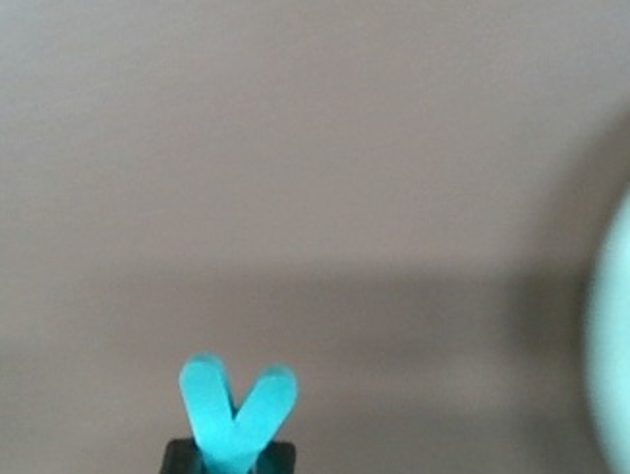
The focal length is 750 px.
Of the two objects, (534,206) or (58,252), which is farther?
(534,206)

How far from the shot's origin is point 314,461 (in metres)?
0.272

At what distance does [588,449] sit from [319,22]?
18.6cm

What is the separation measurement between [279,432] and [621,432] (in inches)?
4.70

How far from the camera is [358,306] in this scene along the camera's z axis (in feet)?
0.877

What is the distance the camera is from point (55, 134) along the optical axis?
24.5 cm

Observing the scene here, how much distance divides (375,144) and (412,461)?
0.382ft

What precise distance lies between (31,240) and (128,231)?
1.28 inches

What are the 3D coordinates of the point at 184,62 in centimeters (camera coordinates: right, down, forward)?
(-4.4, -5.9, 24.9)

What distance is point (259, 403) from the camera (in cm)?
14.3

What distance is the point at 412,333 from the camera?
0.890 feet

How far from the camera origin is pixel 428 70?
260 mm

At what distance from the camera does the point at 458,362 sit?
0.275 m

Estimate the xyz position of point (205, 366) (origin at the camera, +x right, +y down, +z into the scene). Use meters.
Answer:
(-0.021, 0.025, 0.143)

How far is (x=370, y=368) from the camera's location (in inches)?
10.66

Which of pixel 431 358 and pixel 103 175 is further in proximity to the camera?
pixel 431 358

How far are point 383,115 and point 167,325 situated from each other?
0.344ft

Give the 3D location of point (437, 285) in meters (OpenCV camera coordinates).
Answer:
(0.044, 0.017, 0.270)

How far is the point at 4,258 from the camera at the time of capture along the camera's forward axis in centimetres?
24.8

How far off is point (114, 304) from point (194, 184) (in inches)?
1.95

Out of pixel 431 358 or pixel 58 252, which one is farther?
pixel 431 358
